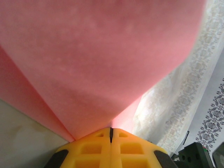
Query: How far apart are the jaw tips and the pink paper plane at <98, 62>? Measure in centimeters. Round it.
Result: 5
